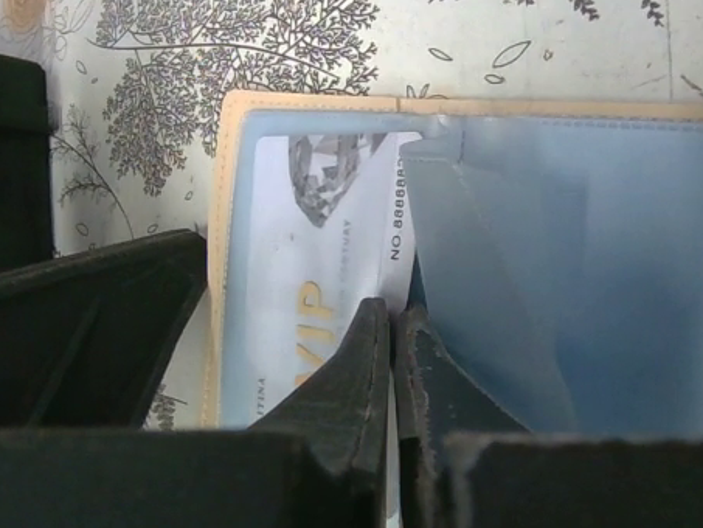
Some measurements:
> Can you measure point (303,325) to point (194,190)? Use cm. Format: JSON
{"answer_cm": 6.3}
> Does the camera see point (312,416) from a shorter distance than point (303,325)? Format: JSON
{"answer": true}
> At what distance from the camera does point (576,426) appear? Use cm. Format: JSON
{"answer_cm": 12.9}
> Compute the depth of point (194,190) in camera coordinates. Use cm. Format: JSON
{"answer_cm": 20.8}
